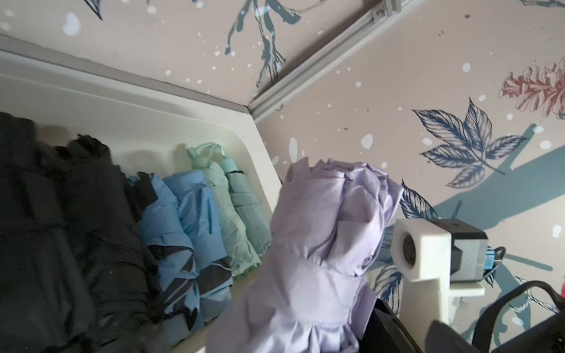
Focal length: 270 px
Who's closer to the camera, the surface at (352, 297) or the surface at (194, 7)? surface at (352, 297)
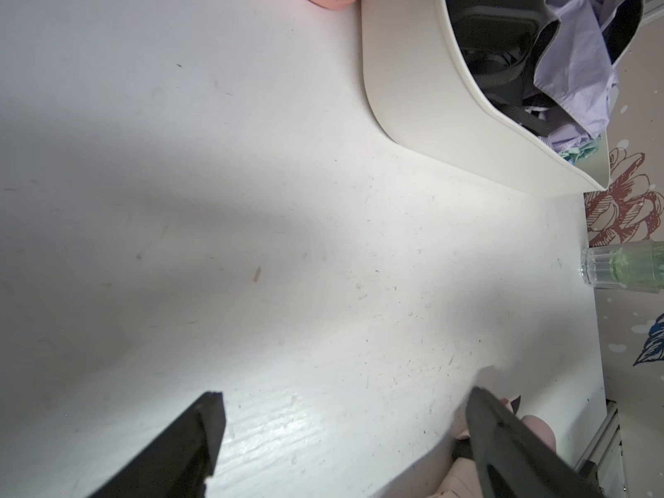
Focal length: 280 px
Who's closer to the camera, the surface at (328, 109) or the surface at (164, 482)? surface at (164, 482)
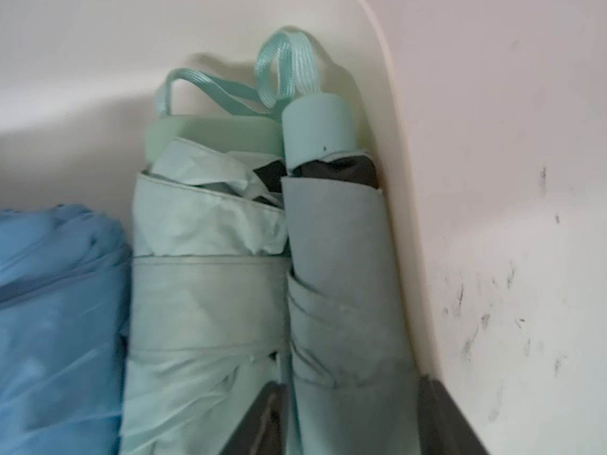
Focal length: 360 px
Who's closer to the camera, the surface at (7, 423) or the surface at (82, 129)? surface at (7, 423)
